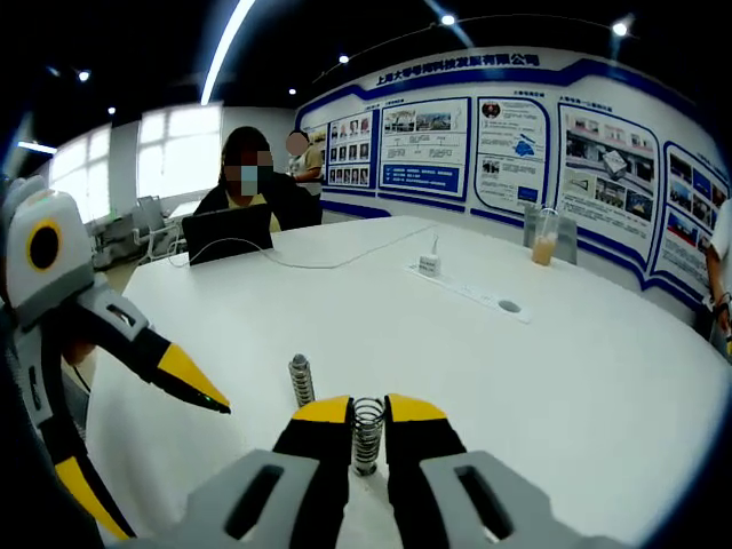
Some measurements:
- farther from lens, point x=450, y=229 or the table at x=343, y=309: Point x=450, y=229.
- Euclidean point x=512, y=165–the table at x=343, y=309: 204 centimetres.
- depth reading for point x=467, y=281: 44 centimetres.
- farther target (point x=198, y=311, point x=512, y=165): Point x=512, y=165.
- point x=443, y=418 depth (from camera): 8 centimetres.
